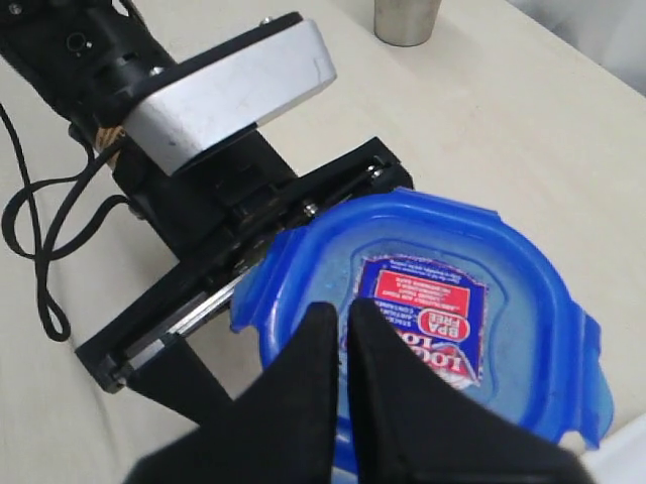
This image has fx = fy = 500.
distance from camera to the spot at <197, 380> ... 0.184 meters
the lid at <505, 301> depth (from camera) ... 0.149 meters
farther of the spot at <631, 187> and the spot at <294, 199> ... the spot at <631, 187>
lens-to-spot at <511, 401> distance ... 0.131 meters
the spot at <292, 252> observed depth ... 0.156 meters
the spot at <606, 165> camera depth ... 0.453 meters
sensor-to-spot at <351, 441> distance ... 0.126 meters
